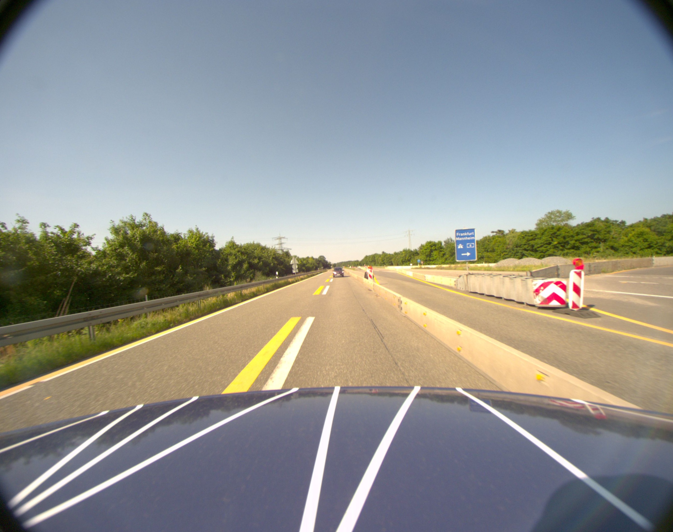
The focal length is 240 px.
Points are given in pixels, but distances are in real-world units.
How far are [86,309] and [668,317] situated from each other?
18.0m

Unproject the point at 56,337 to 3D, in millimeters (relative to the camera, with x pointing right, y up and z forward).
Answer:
(-5308, -1305, 4463)

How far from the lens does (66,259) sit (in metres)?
8.92

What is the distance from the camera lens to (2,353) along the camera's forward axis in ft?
12.3

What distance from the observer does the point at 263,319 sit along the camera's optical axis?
7.88 metres

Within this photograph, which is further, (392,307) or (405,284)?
(405,284)

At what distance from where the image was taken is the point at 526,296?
772 cm

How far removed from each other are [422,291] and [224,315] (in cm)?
1054

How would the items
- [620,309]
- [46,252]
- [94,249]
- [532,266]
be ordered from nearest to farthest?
[620,309], [46,252], [94,249], [532,266]

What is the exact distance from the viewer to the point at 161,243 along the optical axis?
557 inches

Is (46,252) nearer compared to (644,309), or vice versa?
(644,309)

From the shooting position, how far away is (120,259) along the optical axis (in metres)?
11.7

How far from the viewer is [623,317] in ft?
20.4

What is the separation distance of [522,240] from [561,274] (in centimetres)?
5148

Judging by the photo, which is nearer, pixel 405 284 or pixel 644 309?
pixel 644 309

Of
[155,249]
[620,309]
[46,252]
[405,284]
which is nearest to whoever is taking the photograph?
[620,309]

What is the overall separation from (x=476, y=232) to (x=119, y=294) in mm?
19074

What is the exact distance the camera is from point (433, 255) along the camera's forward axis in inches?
3103

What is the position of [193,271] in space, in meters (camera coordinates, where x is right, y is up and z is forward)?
(-9.94, -0.20, 16.26)

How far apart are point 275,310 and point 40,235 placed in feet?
32.5

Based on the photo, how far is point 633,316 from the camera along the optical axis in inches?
242

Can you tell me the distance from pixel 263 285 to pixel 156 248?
6380 mm

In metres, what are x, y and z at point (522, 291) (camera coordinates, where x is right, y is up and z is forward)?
(6.07, -0.73, 7.76)
